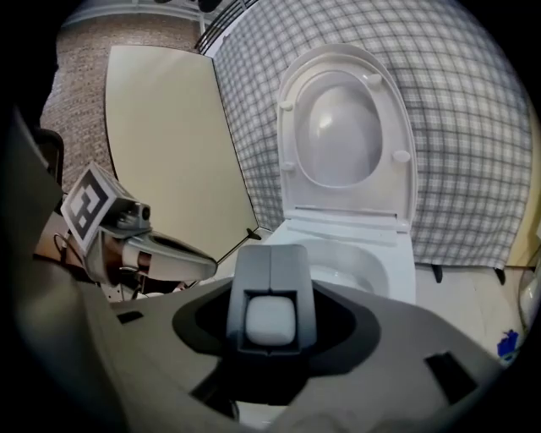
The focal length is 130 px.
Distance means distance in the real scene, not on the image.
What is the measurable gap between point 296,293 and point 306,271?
0.051ft

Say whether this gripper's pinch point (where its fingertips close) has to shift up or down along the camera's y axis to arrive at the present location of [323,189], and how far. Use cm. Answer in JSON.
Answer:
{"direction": "up", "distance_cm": 12.5}

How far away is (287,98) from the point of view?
0.300 meters

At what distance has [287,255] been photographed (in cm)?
8.5

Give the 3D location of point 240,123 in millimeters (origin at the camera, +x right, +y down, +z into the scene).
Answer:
(-235, -695, 817)

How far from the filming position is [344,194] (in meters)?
0.307

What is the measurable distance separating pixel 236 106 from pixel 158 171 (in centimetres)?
70.9

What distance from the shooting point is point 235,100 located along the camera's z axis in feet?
2.386

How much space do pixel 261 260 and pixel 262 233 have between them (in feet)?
3.697

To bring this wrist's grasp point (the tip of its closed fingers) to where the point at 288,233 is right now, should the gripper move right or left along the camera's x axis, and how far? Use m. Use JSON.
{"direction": "right", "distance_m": 0.057}

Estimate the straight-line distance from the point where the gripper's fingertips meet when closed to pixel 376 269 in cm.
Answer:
25.6

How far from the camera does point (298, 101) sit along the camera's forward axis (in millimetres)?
291

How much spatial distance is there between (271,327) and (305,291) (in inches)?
1.10

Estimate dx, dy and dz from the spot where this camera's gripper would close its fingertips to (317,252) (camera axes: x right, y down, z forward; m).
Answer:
(0.138, 0.052, 0.243)

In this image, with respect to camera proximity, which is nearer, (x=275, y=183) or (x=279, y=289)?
(x=279, y=289)

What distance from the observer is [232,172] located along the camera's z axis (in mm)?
1036

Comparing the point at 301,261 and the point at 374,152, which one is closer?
the point at 301,261

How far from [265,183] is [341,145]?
66.2cm

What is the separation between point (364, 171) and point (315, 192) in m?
0.153

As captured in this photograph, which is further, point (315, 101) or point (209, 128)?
point (209, 128)

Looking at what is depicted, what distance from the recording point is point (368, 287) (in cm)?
24.6

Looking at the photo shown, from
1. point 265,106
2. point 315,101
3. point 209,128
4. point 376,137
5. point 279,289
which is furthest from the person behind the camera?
point 209,128

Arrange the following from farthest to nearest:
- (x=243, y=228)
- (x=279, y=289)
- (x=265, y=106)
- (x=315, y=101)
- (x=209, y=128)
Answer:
(x=243, y=228) → (x=209, y=128) → (x=265, y=106) → (x=315, y=101) → (x=279, y=289)

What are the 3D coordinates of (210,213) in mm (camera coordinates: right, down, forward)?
(-472, -19, 931)

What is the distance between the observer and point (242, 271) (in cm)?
7.7

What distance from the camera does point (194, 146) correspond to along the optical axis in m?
0.772

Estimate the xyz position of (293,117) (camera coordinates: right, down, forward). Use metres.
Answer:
(0.062, -0.280, 0.310)
